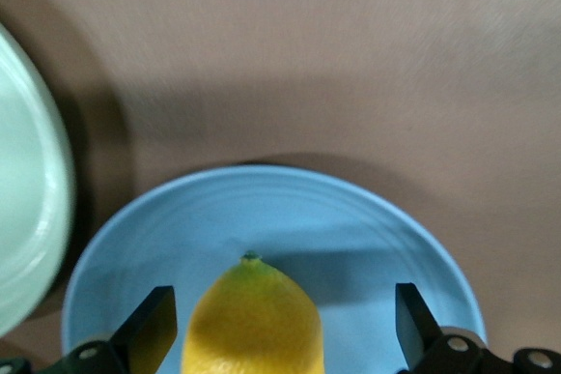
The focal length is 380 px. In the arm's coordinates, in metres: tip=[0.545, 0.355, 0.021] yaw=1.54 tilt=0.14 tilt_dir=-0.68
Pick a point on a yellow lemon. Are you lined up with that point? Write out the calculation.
Yellow lemon: at (256, 325)
Going straight down, the gripper lands at: (286, 289)
Error right in the picture ≈ -0.007 m
Error up in the picture ≈ 0.003 m
Picture right, in the arm's axes = (cos(yaw), sin(yaw)) = (cos(1.54), sin(1.54)) = (0.031, 1.000)
Picture up, in the arm's axes = (-sin(yaw), cos(yaw)) = (-1.000, 0.031)
Move = error right * picture right + error up * picture up = -0.007 * (0.031, 1.000) + 0.003 * (-1.000, 0.031) = (-0.003, -0.007) m
Target = tip + move = (0.545, 0.355) + (-0.003, -0.007) = (0.542, 0.348) m
Distance to move = sqrt((-0.003)^2 + (-0.007)^2) = 0.008 m
Lined up (within 0.02 m)? 0.008 < 0.02, so yes
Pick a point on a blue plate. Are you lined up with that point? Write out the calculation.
Blue plate: at (386, 239)
Going straight down, the gripper lands at: (286, 289)
Error right in the picture ≈ 0.043 m
Error up in the picture ≈ 0.020 m
Picture right, in the arm's axes = (cos(yaw), sin(yaw)) = (cos(1.54), sin(1.54)) = (0.031, 1.000)
Picture up, in the arm's axes = (-sin(yaw), cos(yaw)) = (-1.000, 0.031)
Move = error right * picture right + error up * picture up = 0.043 * (0.031, 1.000) + 0.020 * (-1.000, 0.031) = (-0.019, 0.044) m
Target = tip + move = (0.545, 0.355) + (-0.019, 0.044) = (0.526, 0.399) m
Distance to move = sqrt((-0.019)^2 + 0.044^2) = 0.048 m
Lined up (within 0.02 m)? 0.048 >= 0.02, so no
